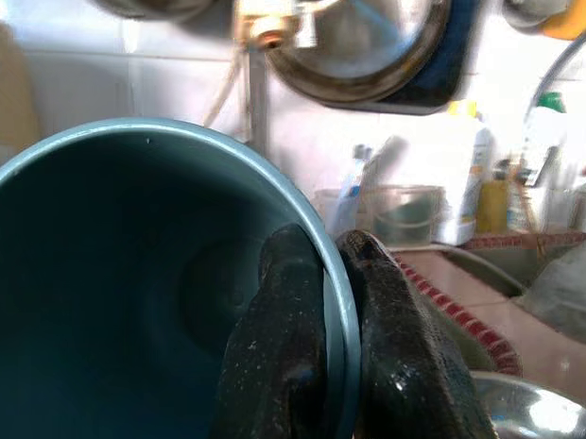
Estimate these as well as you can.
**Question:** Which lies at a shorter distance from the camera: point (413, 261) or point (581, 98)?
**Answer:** That's point (413, 261).

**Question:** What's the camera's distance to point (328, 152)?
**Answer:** I'd estimate 61.2 cm.

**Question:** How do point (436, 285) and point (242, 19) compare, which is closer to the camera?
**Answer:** That would be point (242, 19).

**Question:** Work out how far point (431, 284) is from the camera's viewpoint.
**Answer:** 47.7 cm from the camera.

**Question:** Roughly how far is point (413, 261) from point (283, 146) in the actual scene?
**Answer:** Roughly 26.2 cm.

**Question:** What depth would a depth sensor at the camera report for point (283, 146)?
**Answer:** It's 59.2 cm away.

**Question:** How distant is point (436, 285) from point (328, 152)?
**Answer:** I'd say 26.6 cm.

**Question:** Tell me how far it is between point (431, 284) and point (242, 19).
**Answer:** Around 37.2 cm.

